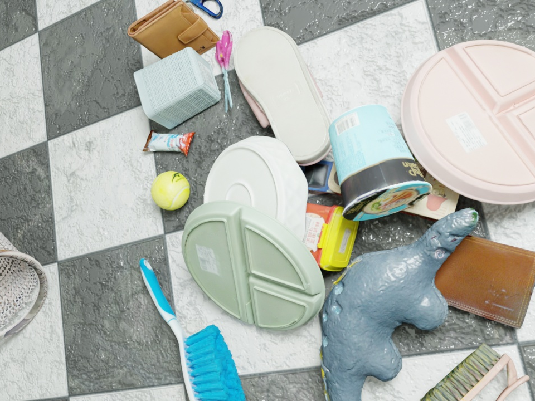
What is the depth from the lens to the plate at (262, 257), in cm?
72.2
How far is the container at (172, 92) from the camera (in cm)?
86.6
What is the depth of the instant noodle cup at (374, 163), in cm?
63.6
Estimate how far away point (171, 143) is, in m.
0.885
